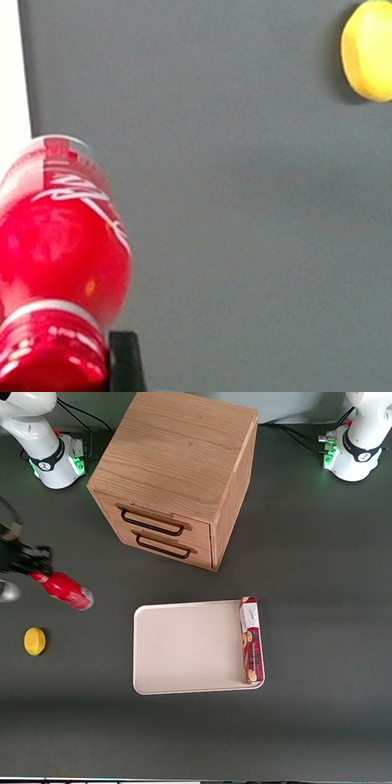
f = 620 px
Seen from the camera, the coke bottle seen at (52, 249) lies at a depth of 16.2 cm.
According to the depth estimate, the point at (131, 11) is 50.2 cm from the camera.
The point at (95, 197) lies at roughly 18.5 cm from the camera.
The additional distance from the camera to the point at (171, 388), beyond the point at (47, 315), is 47.1 cm.
